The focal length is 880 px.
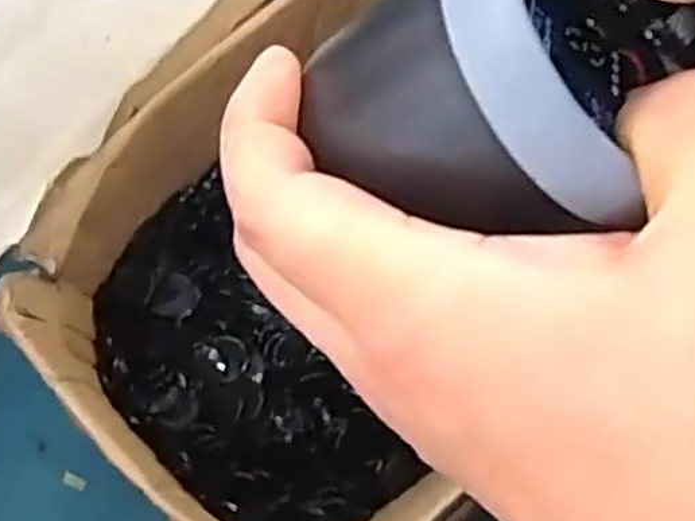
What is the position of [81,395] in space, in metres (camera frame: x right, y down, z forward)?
(-0.174, 0.088, 0.569)

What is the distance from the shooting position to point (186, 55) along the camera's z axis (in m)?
0.597

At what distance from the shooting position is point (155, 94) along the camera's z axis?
1.957 feet

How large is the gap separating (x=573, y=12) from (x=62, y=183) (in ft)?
1.581

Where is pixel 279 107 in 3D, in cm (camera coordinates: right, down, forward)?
(-1.2, -2.8, 15.7)

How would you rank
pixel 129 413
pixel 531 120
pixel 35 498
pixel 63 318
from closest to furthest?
pixel 531 120
pixel 63 318
pixel 129 413
pixel 35 498

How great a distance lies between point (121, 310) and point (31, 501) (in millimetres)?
686

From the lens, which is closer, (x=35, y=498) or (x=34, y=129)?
(x=34, y=129)

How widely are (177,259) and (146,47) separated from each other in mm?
225

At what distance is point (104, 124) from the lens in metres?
0.575

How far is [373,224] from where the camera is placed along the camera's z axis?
0.137 meters

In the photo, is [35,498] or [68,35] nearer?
[68,35]

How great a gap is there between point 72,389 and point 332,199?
467 mm

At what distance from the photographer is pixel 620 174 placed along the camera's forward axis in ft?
0.450

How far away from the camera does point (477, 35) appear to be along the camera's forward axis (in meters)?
0.134

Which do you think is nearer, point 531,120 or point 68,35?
point 531,120

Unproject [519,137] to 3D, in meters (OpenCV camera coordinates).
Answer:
(0.026, -0.019, 0.136)

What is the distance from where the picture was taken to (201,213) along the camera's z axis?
0.774 metres

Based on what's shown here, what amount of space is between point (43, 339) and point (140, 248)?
18.5cm

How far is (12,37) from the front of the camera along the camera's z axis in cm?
58.4

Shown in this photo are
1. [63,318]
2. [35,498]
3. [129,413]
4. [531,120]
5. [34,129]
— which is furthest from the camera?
[35,498]

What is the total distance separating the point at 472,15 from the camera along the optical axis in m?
0.135
